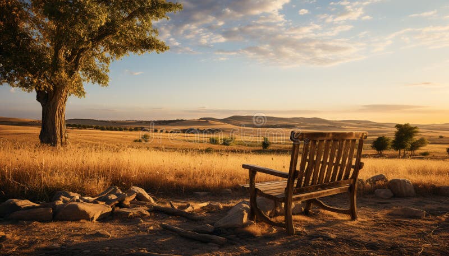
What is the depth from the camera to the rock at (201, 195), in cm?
705.5
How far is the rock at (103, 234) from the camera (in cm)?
391.0
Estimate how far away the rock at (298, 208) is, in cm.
541.4
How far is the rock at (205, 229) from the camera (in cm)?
409.4
